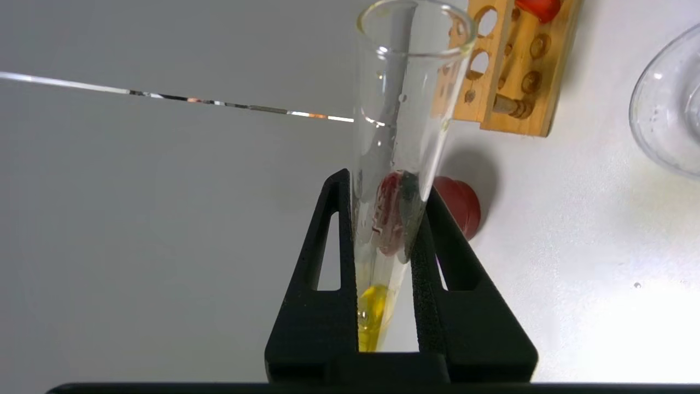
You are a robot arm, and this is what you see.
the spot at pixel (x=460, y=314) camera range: 7.4 cm
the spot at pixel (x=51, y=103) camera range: 31.3 cm
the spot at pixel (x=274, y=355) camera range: 6.8 cm
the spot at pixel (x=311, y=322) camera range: 7.4 cm
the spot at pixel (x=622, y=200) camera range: 25.6 cm
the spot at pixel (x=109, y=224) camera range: 36.2 cm
